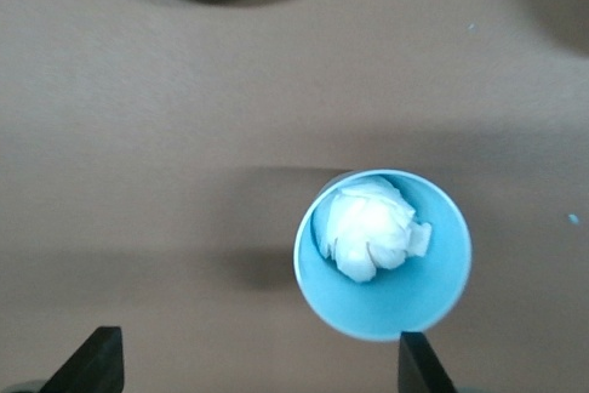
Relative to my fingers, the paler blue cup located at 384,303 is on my right.
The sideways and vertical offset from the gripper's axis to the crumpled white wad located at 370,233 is 5.2 centimetres right and 2.6 centimetres up.
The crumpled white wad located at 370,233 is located 10.2 centimetres from the end effector's fingertips.
